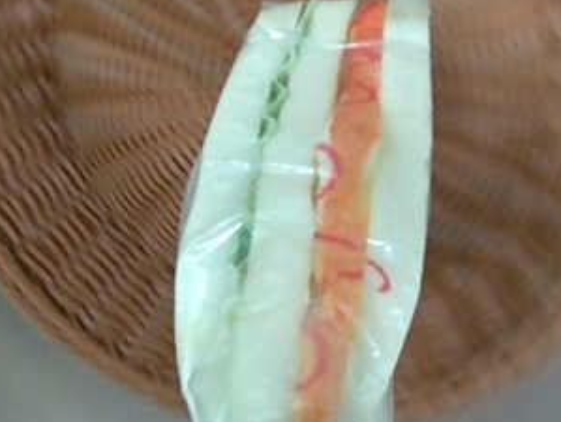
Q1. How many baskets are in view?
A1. Just one.

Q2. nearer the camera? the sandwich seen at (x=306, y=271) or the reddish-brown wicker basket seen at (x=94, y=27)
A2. the sandwich

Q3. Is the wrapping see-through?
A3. Yes, it is clear enough to see through.

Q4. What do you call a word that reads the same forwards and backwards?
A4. It is called a palindrome.

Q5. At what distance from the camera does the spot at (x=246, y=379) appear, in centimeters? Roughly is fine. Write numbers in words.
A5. thirteen centimetres

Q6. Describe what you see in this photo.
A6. A wrapped sandwich with white bread lies in a round, brown woven basket. Its cut side shows a green layer and an orange layer, with thin red curly marks over the clear wrapping. A plain grey surface shows at the bottom corners.

